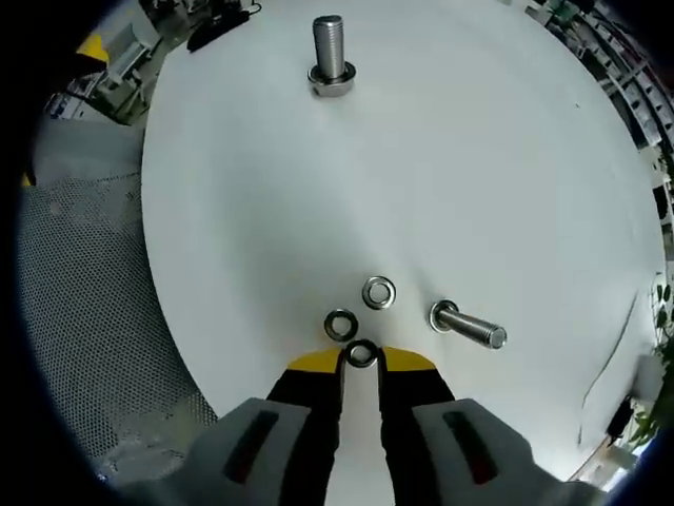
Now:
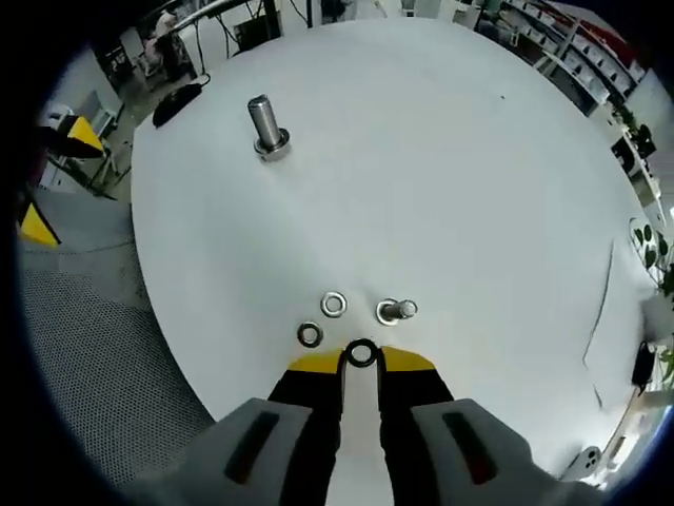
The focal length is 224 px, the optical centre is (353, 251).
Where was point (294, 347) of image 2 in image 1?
[316, 337]
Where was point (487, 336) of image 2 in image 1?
[522, 361]
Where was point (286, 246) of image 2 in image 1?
[332, 205]
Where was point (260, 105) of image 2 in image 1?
[329, 25]
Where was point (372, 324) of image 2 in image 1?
[420, 326]
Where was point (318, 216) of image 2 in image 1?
[380, 176]
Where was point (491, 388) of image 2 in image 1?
[506, 413]
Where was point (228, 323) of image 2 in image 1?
[237, 289]
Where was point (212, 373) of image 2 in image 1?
[208, 345]
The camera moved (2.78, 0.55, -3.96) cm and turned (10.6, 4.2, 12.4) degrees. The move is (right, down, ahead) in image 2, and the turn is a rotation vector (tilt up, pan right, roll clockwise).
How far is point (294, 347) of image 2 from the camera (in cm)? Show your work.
Match in image 1: (316, 337)
Lens distortion: too large to triangulate
Depth by eye ≈ 15.2 cm
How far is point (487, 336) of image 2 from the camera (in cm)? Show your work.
Match in image 1: (522, 361)
Lens distortion: too large to triangulate
Depth by eye ≈ 15.5 cm
